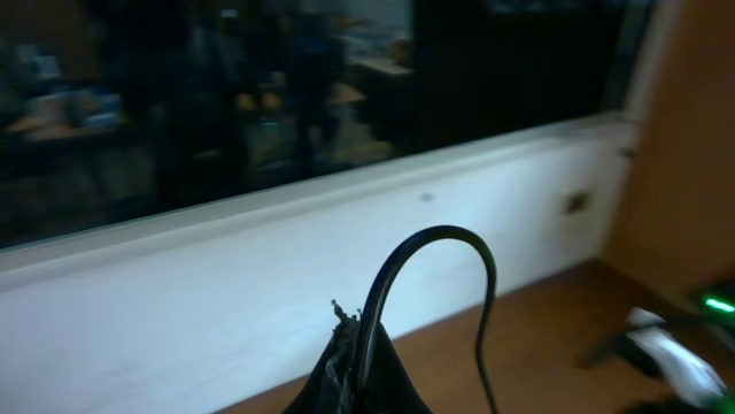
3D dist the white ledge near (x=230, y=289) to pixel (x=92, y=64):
13.5 inches.
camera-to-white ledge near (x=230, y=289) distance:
22.6 inches.
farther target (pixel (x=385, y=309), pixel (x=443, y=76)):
Pixel (x=385, y=309).
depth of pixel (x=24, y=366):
19.2 inches.
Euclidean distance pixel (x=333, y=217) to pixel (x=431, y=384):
15.2 inches.
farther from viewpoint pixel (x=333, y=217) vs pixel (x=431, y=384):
Pixel (x=431, y=384).
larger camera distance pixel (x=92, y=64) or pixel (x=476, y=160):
Pixel (x=476, y=160).
